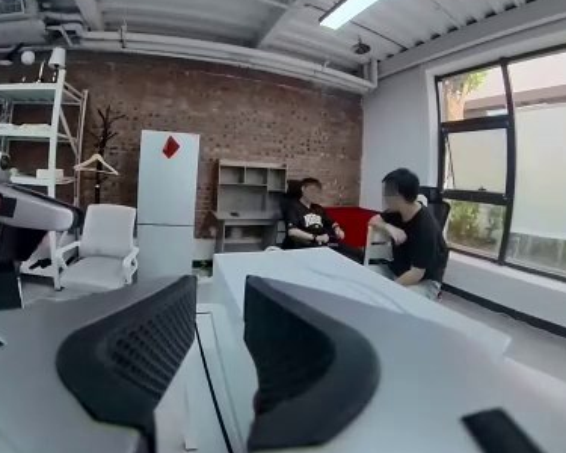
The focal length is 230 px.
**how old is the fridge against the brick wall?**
Can't tell the fridge's age from a photo.

**Is pixel (55, 246) out past 3 feet from the camera?**
Yes.

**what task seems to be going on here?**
No clear task, gripper open over a white table

**How much distance separates the camera from pixel (44, 162)? Give it in feet. A rough figure will do.**
5 feet.

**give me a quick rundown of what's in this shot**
An open black-tipped gripper faces a white table in a room with a brick wall, a fridge, shelves and large windows, with two people in black shirts sitting at the far side.

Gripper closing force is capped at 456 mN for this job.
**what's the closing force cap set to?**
456 mN

**Judging from the image, how far is the spot at (346, 284) from pixel (183, 46)? Give it in feet. A rough figure will do.**
9 feet.

**Which is closer to where the photo was taken from, pixel (216, 283) or the spot at (346, 284)?**
The spot at (346, 284).

